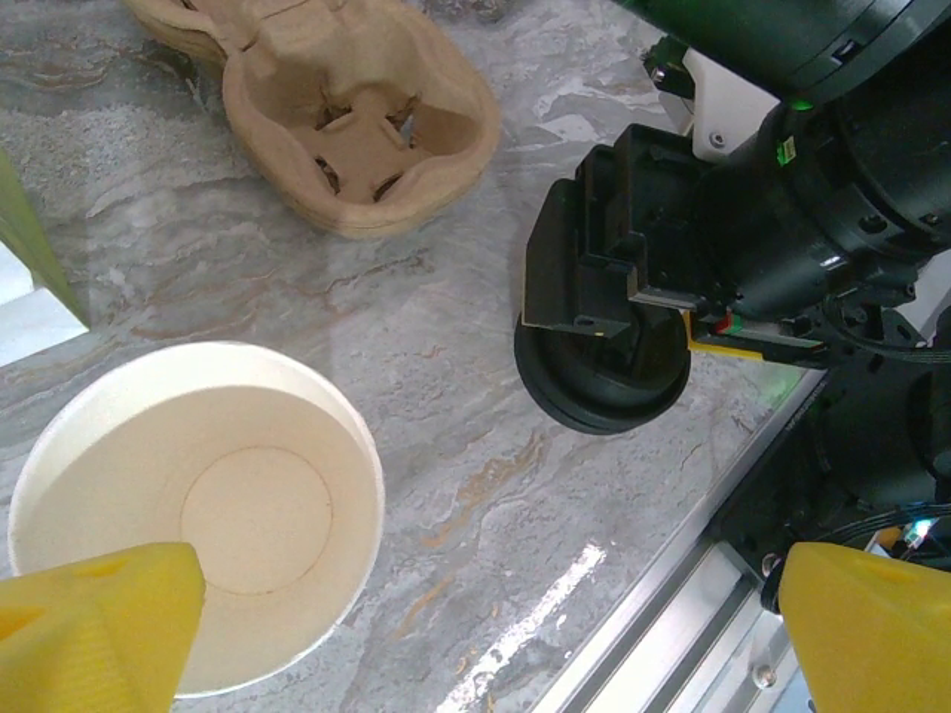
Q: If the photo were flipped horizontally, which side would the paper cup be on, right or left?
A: right
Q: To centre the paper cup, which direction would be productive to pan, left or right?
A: left
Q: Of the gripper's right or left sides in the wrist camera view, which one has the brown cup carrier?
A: left
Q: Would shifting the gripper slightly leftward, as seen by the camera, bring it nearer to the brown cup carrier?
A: yes
